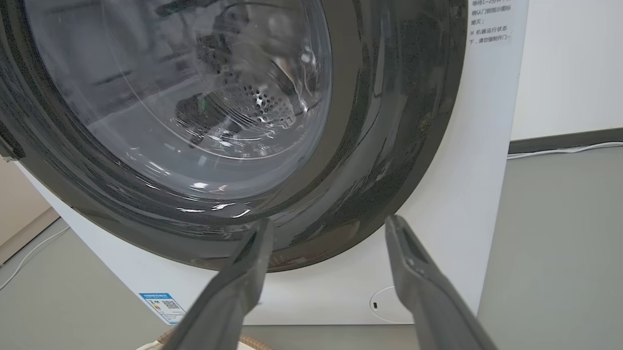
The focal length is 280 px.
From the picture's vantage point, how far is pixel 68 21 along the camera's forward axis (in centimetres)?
28.3

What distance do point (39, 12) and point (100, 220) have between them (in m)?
0.24

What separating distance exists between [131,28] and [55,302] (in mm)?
782

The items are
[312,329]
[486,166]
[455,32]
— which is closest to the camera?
[455,32]

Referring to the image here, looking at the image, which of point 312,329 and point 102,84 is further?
point 312,329

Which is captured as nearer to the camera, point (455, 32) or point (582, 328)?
point (455, 32)

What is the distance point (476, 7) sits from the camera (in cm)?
19.3

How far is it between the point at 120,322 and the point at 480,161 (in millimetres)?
751

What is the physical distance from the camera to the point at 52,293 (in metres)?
0.73

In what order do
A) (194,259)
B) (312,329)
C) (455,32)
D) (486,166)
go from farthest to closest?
(312,329)
(194,259)
(486,166)
(455,32)

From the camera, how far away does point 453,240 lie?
0.33m

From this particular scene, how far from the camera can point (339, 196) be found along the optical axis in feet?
0.91

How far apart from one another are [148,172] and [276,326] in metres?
0.36

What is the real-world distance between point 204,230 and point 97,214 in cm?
14.7

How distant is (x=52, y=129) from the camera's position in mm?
327

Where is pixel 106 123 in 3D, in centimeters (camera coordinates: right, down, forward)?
(-24.2, -6.1, 33.6)

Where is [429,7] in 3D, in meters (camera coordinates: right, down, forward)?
(0.077, -0.109, 0.177)

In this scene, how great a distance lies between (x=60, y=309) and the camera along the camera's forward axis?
681 mm

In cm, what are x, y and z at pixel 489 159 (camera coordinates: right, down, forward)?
(17.4, -1.5, 26.3)

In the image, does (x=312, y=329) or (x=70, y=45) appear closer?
(x=70, y=45)

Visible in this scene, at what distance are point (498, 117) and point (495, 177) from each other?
0.07 meters

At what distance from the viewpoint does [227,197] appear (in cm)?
33.3

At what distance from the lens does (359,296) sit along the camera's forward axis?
1.411 feet
